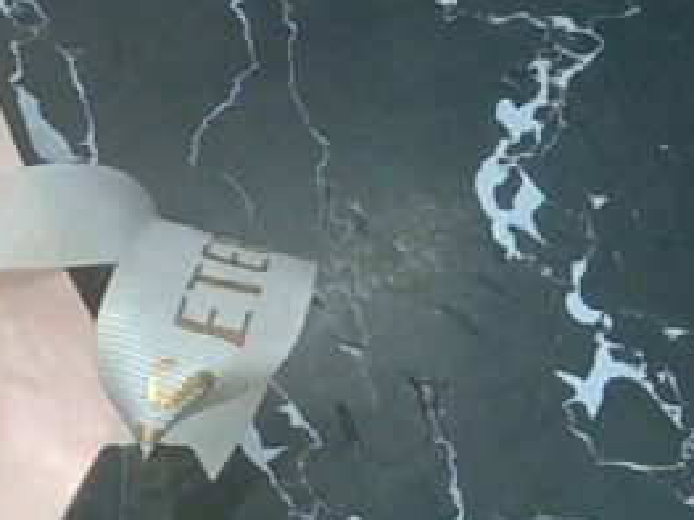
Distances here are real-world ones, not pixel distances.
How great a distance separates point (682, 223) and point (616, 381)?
0.147 ft

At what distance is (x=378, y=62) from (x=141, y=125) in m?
0.066

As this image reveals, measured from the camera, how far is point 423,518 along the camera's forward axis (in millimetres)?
295

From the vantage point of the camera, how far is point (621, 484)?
30.0 centimetres

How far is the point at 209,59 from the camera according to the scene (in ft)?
1.032

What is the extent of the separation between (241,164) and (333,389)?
0.065 metres

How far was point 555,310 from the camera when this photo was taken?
30.7 cm

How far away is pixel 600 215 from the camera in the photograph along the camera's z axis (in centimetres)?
31.2

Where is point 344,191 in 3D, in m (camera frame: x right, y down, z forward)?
(-0.002, -0.018, 0.310)

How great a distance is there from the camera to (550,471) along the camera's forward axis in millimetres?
299

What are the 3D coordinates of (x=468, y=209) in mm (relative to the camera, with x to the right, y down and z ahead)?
(30, -13, 311)

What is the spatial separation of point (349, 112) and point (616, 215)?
0.243 ft

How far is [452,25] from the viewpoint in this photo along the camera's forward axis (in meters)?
0.320

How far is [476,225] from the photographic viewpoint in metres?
0.310

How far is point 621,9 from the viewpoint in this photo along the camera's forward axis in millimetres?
323

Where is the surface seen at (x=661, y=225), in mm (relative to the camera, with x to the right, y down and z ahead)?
(79, -8, 313)
